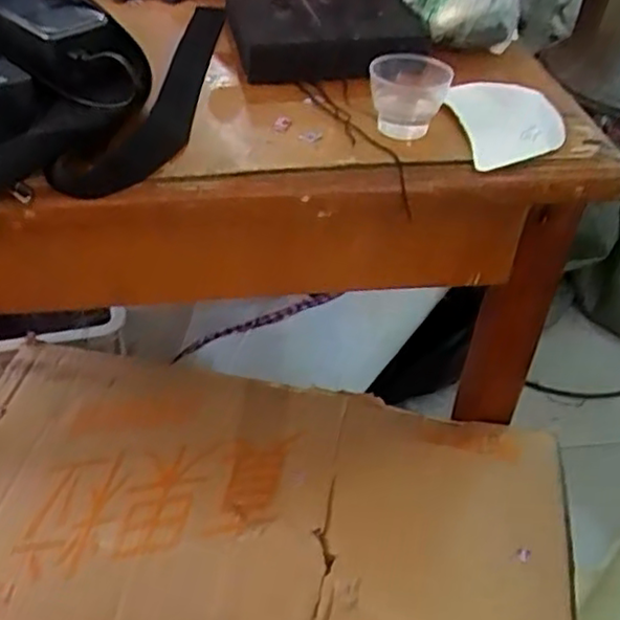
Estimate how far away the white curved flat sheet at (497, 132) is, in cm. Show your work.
Edge pixels: (459, 124), (564, 124)
True size ≈ 7.7 cm
Size in the image = 564 - 459 = 105 px
Focal length ≈ 720 px
Distance from the camera = focal length × true size / size in the image = 720 × 7.7 / 105 = 52.8 cm
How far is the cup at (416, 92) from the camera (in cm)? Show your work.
Edge pixels: (411, 53), (411, 141)
True size ≈ 6.2 cm
Size in the image = 141 - 53 = 88 px
Distance from the camera = focal length × true size / size in the image = 720 × 6.2 / 88 = 50.7 cm
